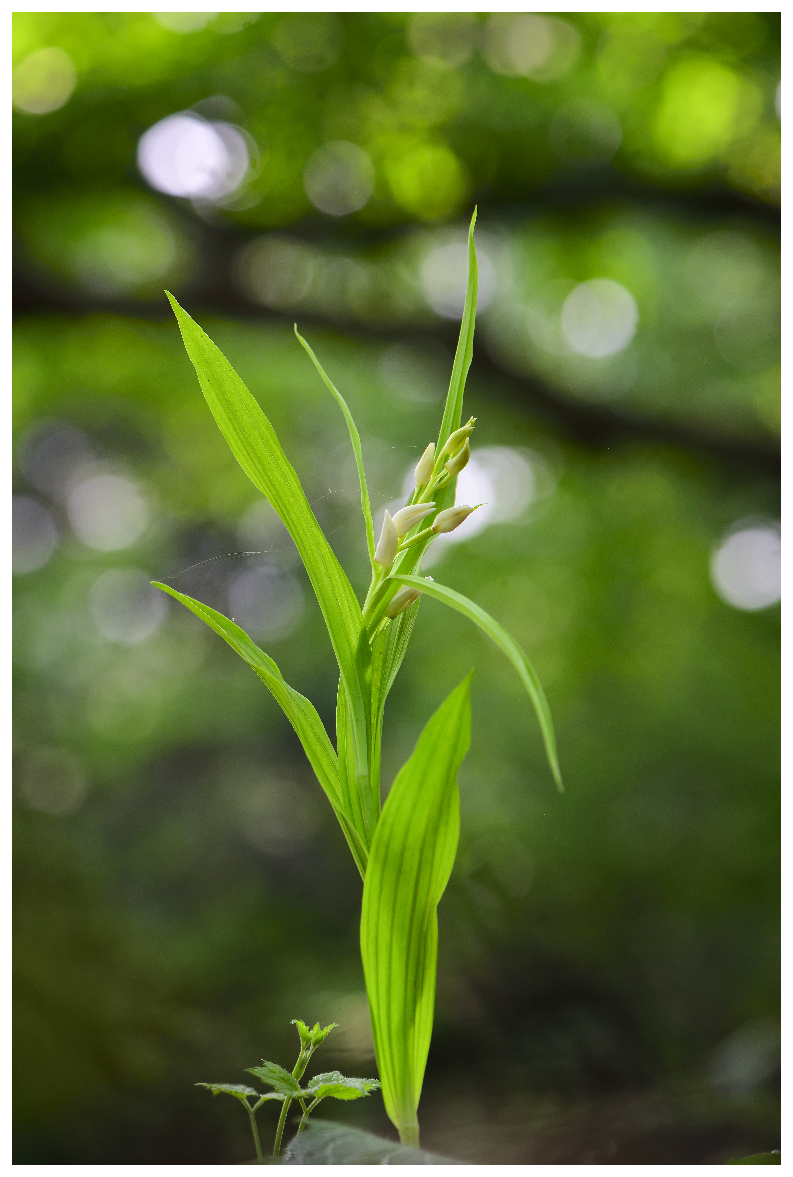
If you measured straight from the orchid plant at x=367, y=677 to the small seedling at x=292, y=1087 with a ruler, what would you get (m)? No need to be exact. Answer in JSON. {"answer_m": 0.10}
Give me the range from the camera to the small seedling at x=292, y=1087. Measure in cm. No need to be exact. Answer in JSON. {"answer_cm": 21}
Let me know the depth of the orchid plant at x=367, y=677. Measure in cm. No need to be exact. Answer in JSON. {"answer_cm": 21}
